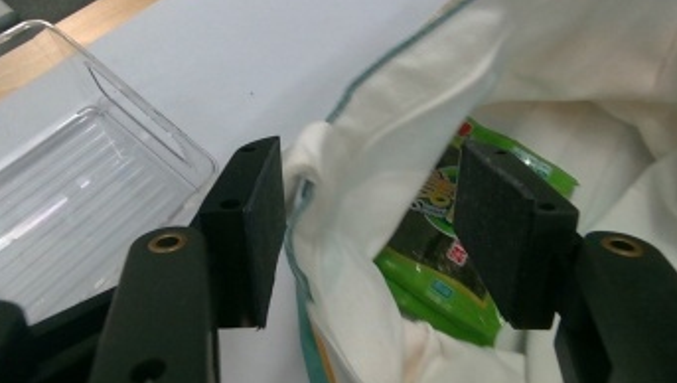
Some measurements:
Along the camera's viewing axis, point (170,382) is 5.0 centimetres out.
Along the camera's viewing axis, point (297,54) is 34.5 centimetres out.
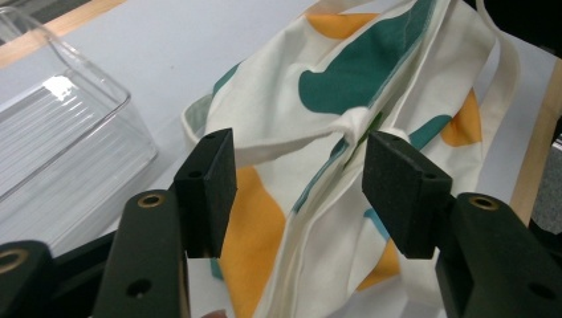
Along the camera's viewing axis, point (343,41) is 29.8 centimetres out.
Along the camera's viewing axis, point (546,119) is 35.0 centimetres out.
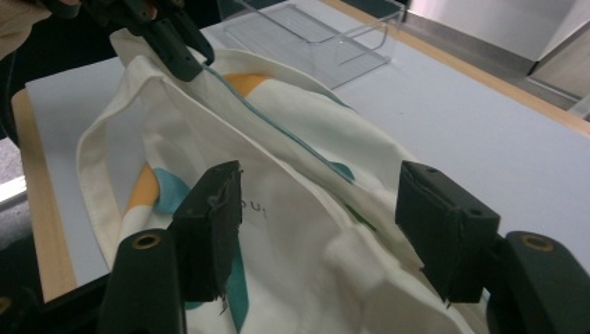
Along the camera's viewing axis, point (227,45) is 47.9 centimetres out.
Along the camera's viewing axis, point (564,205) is 28.3 centimetres out.
